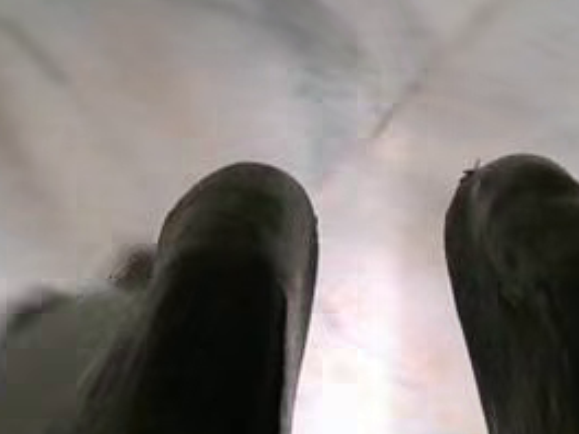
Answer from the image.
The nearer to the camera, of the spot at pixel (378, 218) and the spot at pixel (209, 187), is the spot at pixel (209, 187).
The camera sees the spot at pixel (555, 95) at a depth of 25.1 inches.
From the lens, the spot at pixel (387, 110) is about 24.7 inches away.
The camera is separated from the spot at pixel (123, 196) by 24.2 inches.
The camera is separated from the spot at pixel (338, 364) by 25.0 inches.
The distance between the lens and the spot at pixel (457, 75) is 24.8 inches.
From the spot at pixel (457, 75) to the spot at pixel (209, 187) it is 22.2 inches.
